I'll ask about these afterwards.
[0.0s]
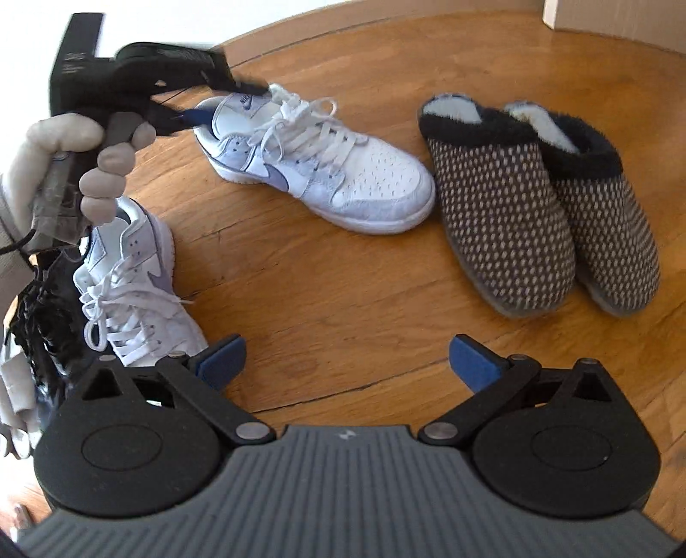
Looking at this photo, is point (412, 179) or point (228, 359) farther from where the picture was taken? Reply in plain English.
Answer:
Point (412, 179) is further.
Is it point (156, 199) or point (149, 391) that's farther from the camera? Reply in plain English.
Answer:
That's point (156, 199).
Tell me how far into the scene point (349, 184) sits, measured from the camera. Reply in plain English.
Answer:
About 25.4 centimetres from the camera.
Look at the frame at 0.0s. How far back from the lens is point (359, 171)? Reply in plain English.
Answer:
25.6 centimetres.
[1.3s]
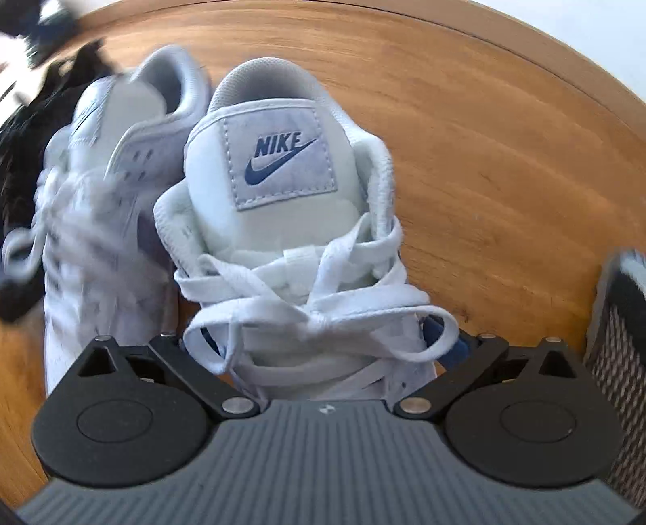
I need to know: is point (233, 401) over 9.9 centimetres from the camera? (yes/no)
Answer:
no
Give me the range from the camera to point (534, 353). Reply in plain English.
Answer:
I'd say 7.8 centimetres.
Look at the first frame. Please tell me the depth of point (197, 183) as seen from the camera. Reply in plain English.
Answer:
32.1 centimetres from the camera.
